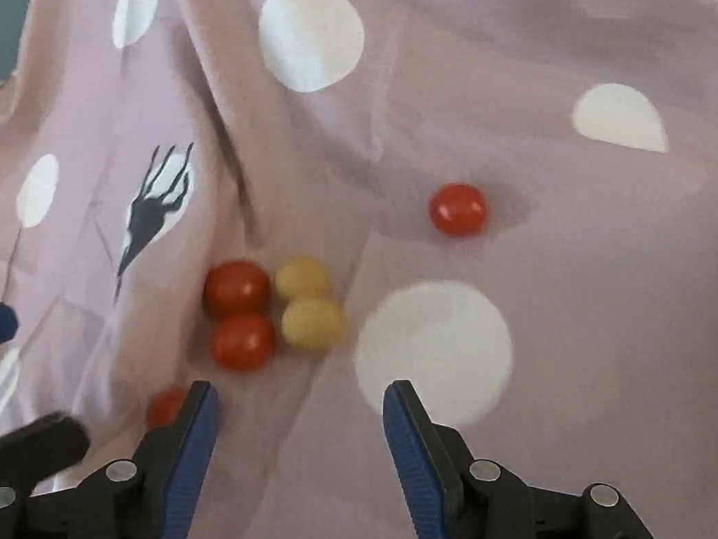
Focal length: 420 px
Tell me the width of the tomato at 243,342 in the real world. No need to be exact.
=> 1 inch
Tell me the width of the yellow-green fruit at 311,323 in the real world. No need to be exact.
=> 1 inch
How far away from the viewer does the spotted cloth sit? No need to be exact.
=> 6 inches
